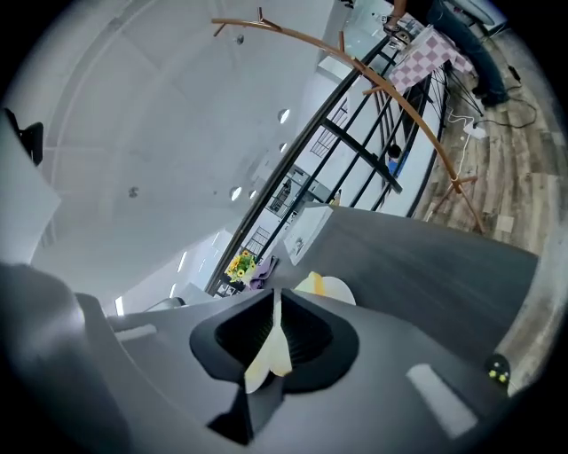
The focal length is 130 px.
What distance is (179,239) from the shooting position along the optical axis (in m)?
2.764

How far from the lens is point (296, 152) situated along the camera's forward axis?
78.8cm

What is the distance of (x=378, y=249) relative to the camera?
0.145 metres

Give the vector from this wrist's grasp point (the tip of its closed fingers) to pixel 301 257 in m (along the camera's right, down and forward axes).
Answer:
(0.060, 0.032, 0.243)

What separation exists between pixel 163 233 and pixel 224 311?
354.3 centimetres

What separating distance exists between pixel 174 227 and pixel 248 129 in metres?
3.638

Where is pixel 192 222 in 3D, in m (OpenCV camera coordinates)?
(-2.650, -0.111, 3.572)

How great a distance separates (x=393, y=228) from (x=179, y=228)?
13.004 feet

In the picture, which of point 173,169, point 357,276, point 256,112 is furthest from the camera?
point 256,112

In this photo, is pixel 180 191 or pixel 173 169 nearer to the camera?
pixel 173 169

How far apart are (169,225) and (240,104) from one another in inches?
143.11

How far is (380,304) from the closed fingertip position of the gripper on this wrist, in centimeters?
10.6

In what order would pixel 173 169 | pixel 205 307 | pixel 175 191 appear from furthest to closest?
pixel 175 191 > pixel 173 169 > pixel 205 307

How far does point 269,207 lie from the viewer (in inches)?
290.52

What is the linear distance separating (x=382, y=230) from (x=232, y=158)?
490.7 centimetres

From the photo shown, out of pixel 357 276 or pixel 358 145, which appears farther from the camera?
pixel 358 145

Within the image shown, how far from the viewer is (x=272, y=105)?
3.563m

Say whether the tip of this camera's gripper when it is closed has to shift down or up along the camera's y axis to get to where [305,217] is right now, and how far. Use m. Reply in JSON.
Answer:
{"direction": "up", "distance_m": 0.084}

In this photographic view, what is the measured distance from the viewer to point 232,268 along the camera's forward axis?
0.647m

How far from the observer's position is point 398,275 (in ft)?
0.335

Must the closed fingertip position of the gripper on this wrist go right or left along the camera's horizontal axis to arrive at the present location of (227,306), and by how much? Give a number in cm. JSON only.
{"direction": "left", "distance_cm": 2.5}

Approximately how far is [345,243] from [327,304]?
16.4 centimetres

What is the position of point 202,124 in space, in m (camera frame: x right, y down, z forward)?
(-1.787, -2.312, 2.369)

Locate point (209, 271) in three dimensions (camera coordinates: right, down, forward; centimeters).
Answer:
(-310.2, 197.6, 520.4)

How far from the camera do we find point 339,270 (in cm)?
19.0

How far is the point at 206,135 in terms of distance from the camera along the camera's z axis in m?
2.668

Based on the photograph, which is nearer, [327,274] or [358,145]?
[327,274]
